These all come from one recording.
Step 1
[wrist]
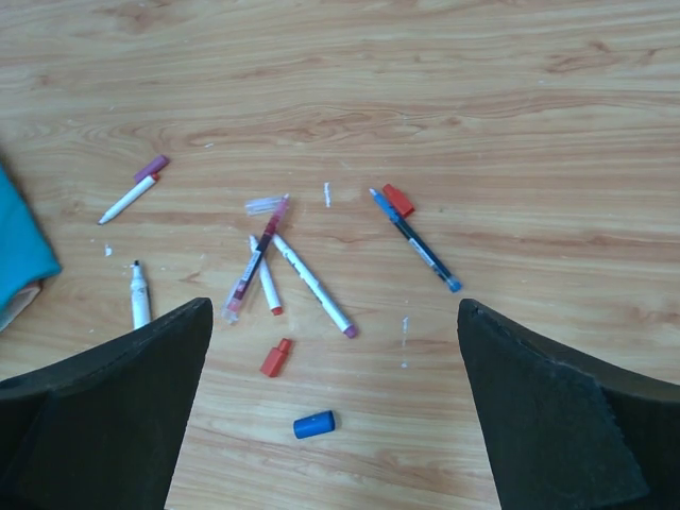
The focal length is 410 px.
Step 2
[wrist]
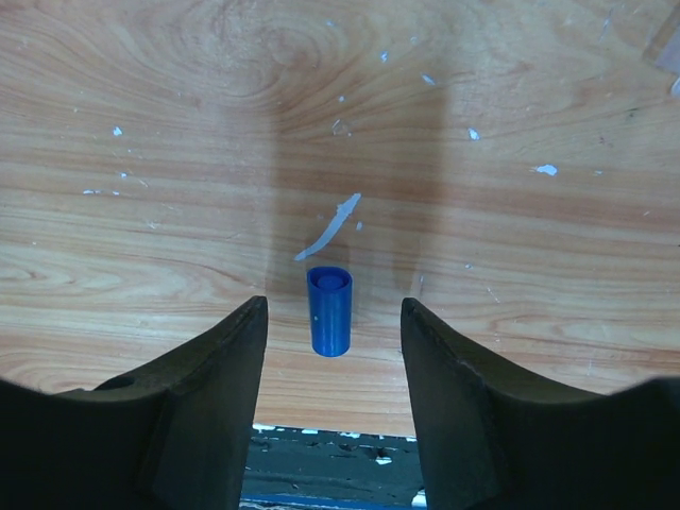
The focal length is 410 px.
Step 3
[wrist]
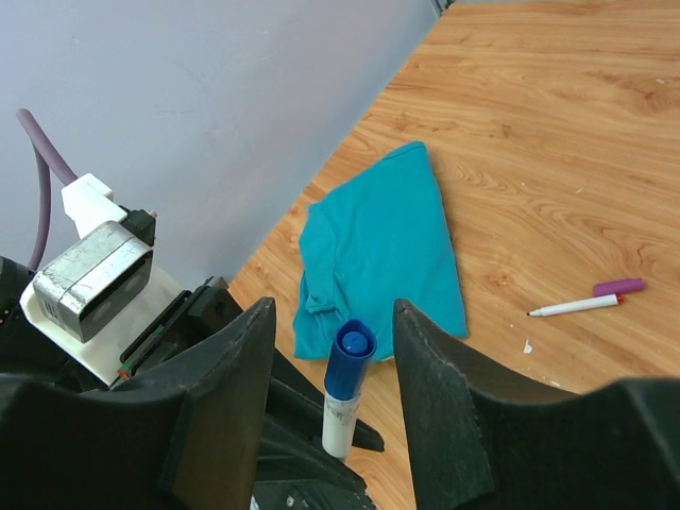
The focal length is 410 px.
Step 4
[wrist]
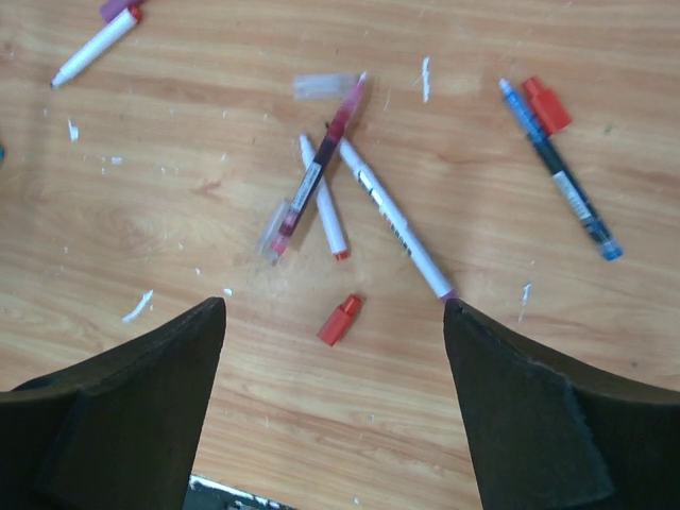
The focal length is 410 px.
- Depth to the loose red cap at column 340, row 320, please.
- ~0.256 metres.
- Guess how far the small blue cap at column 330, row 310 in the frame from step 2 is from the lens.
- ~0.141 metres.
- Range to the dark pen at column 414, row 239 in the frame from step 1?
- ~0.352 metres.
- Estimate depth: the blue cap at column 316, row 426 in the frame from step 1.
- ~0.325 metres.
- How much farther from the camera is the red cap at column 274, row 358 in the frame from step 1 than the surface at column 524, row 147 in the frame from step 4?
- 0.110 metres.
